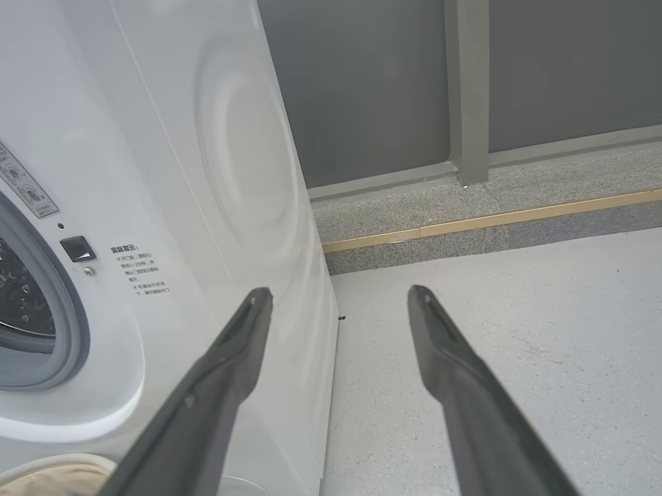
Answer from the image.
How far away does the post located at [467, 83] sit from the point where this was shot? Measure in millimetres. Number only. -> 1023
How far away from the viewer does the spot at pixel [101, 314] sit? Measure in millimetres. Number only. -> 341
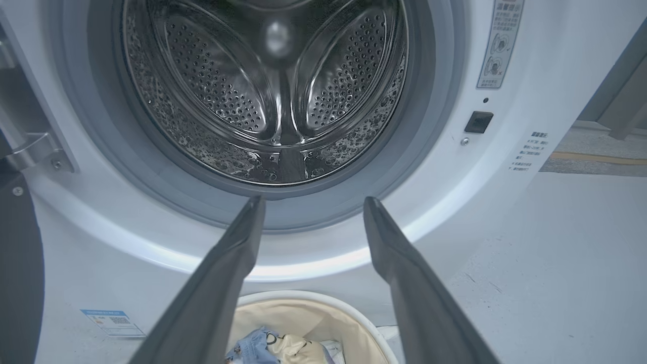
How far away does the spot at pixel [547, 67] sit from the point where this was shot? Measure in millimetres. Number only. -> 210
How far away from the viewer does the spot at pixel [484, 220] sit? Measure in millimetres. Number only. -> 338
